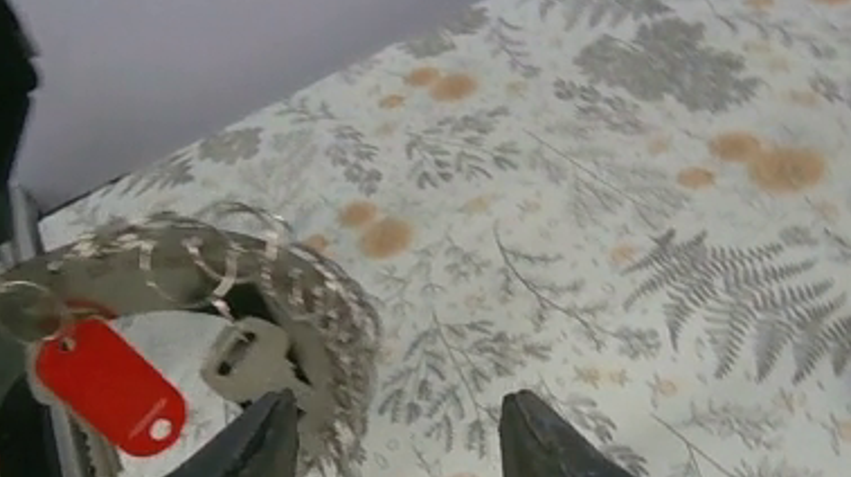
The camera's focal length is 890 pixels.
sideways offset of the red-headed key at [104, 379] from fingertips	7.5 cm left
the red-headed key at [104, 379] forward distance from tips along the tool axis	4.5 cm
